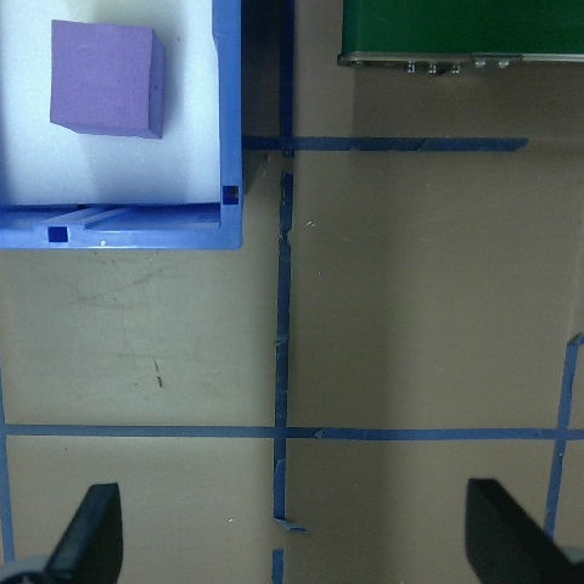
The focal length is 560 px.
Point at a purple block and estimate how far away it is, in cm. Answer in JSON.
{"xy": [108, 66], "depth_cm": 35.0}
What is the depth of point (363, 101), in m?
0.432
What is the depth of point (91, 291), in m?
0.463
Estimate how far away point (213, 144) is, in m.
0.414
